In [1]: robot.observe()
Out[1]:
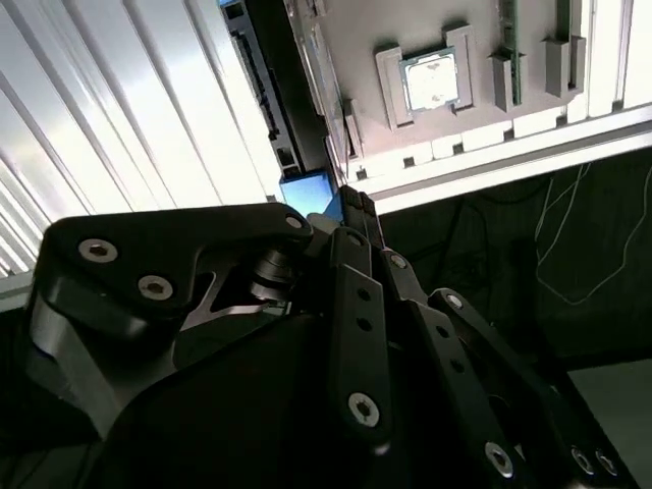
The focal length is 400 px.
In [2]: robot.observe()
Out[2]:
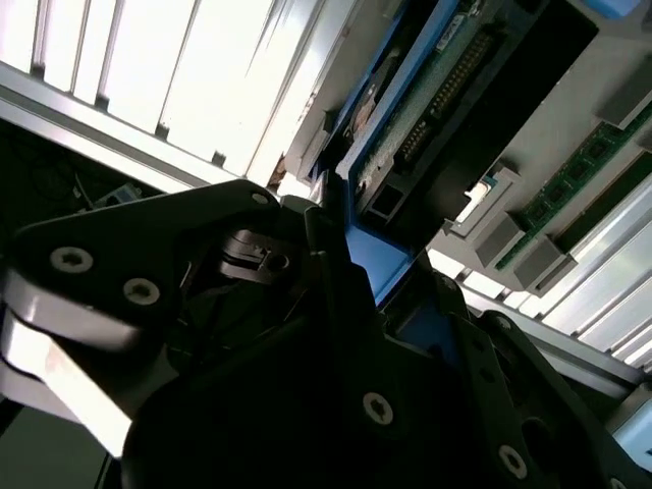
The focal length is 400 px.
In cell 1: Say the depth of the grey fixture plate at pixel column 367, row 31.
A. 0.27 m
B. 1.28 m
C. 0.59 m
A. 0.27 m
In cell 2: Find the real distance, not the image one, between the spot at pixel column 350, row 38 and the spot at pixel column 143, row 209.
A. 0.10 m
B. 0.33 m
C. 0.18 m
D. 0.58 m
C. 0.18 m
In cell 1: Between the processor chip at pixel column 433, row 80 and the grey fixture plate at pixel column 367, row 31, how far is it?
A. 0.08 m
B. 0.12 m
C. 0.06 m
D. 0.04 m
C. 0.06 m
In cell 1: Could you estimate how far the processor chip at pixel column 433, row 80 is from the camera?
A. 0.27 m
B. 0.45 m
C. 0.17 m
A. 0.27 m
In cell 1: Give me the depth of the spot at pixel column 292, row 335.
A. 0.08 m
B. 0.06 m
A. 0.08 m
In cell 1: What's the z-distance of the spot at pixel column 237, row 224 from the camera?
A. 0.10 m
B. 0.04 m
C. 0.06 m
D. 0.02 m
A. 0.10 m
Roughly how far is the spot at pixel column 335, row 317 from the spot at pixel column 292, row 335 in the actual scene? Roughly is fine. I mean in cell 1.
0.01 m
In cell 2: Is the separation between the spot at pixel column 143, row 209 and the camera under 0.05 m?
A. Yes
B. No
B. No
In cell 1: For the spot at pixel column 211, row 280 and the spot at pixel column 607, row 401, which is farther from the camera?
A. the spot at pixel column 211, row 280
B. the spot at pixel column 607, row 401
B. the spot at pixel column 607, row 401
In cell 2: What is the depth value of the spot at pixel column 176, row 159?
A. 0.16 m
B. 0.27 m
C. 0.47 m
B. 0.27 m
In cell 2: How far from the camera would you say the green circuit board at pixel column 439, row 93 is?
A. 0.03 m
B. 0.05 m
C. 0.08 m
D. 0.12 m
D. 0.12 m
